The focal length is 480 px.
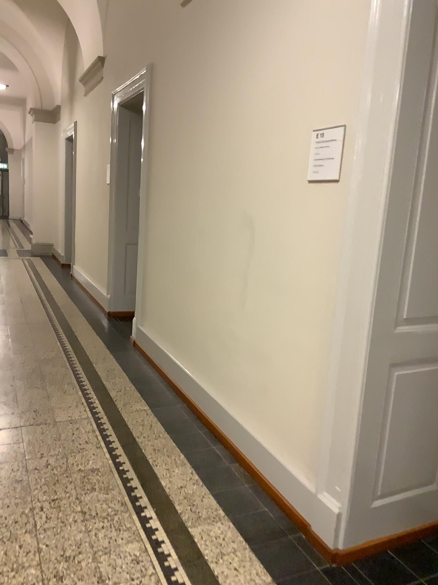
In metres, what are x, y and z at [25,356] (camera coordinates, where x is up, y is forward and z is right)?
(-0.60, 4.12, -1.64)

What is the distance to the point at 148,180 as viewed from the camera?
438 centimetres

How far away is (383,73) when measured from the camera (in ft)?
5.58

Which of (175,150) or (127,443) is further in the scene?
(175,150)

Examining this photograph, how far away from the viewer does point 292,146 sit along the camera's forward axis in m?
2.26

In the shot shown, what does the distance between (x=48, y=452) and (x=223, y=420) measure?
990 millimetres

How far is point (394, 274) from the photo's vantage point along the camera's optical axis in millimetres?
1802

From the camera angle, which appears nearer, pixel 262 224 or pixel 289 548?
pixel 289 548

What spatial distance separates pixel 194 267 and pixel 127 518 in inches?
66.6

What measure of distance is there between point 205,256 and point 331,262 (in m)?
1.28

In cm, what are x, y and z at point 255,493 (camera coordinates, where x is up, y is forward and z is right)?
(-102, 238, 18)

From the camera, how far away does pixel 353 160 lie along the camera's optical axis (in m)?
1.83

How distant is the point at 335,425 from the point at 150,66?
3.65 meters

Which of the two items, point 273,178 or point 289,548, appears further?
point 273,178

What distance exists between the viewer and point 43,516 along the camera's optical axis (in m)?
2.12

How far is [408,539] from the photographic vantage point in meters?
2.09

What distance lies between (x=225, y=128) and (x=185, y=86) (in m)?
0.87

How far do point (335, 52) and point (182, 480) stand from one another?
211 centimetres

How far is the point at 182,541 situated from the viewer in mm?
2027

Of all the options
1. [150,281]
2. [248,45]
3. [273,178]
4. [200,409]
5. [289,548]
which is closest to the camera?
[289,548]

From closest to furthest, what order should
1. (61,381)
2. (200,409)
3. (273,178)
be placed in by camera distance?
(273,178) → (200,409) → (61,381)

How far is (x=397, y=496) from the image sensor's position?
2.05 metres

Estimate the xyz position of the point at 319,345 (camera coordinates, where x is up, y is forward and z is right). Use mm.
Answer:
(-257, 2115, 442)
